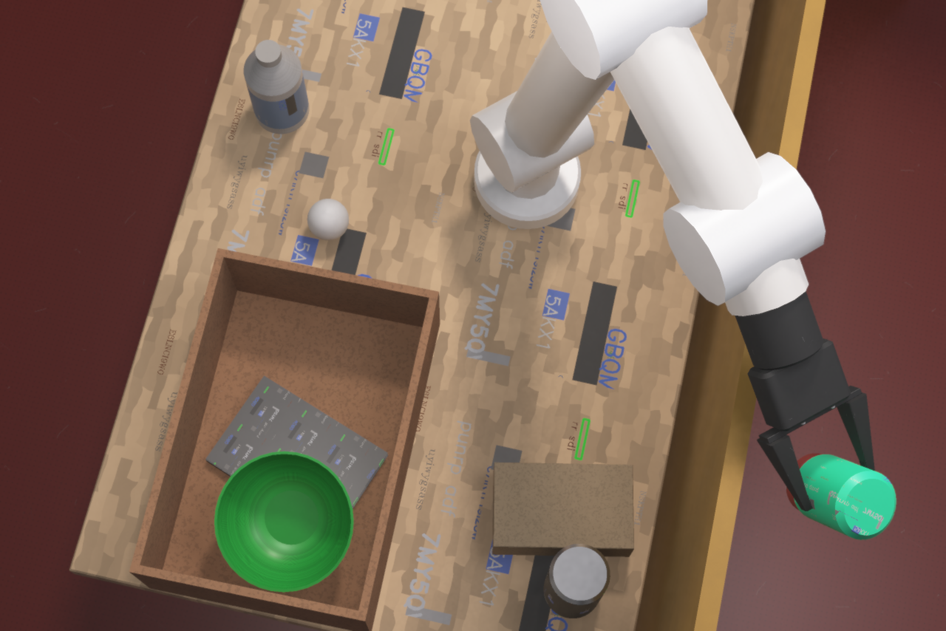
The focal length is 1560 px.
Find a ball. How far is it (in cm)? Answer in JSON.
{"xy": [328, 219], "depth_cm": 188.5}
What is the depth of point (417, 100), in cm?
199.0
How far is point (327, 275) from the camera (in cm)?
178.7
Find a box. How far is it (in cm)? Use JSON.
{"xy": [562, 508], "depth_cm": 177.1}
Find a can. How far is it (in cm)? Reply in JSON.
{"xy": [576, 581], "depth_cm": 167.9}
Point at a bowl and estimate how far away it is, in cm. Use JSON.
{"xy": [284, 521], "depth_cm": 180.0}
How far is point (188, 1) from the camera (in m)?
2.746
